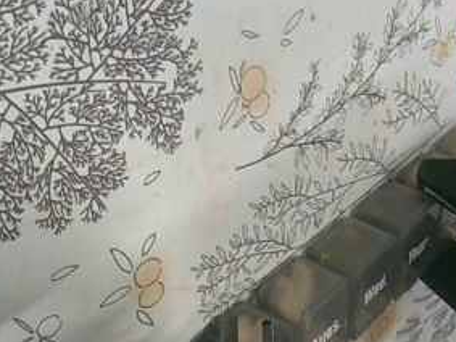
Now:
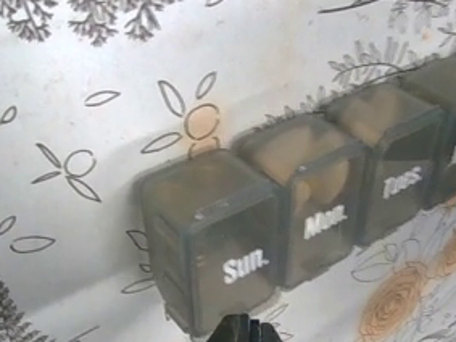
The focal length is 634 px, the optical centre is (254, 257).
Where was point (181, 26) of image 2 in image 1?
[124, 204]
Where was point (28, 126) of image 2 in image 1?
[5, 307]
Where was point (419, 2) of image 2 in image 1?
[317, 143]
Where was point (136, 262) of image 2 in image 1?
out of view
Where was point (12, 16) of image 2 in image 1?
out of view
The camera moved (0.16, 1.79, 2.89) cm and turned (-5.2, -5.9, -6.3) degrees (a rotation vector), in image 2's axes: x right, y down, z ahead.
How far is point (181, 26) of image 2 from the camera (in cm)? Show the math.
Match in image 1: (124, 204)
Lens distortion: small
Without the rotation = (124, 204) rotated by (5.2, 5.9, 6.3) degrees = (199, 136)
Shift in y = 136 - 26 = 110 px
Pixels from centre = 136 - 257 = -121 px
Depth = (focal length × move down - pixels from centre × move ahead) / shift = (634 × 1.79 - (-121) × 2.89) / 110 = (1134.86 - (-349.69)) / 110 = 1484.55 / 110 = 13.5 cm
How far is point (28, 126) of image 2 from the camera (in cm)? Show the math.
Match in image 1: (5, 307)
Lens distortion: small
Without the rotation = (5, 307) rotated by (5.2, 5.9, 6.3) degrees = (77, 226)
Shift in y = 226 - 126 = 100 px
Pixels from centre = 226 - 257 = -31 px
Depth = (focal length × move down - pixels from centre × move ahead) / shift = (634 × 1.79 - (-31) × 2.89) / 100 = (1134.86 - (-89.59)) / 100 = 1224.45 / 100 = 12.2 cm
